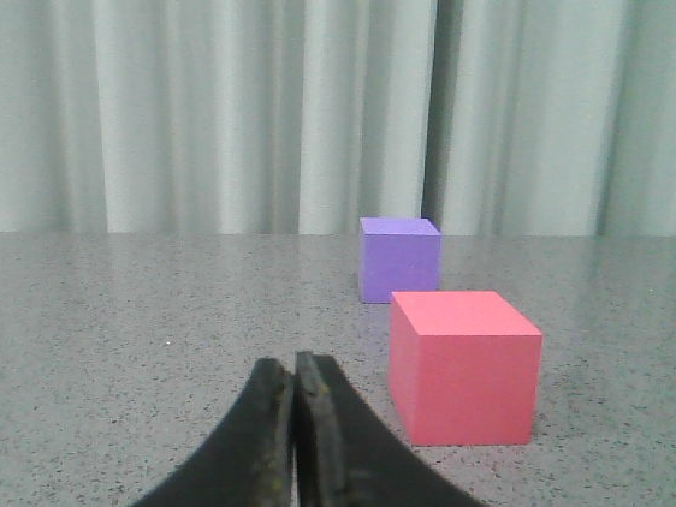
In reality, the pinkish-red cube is 8 centimeters wide.
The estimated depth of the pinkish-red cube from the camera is 28 centimeters.
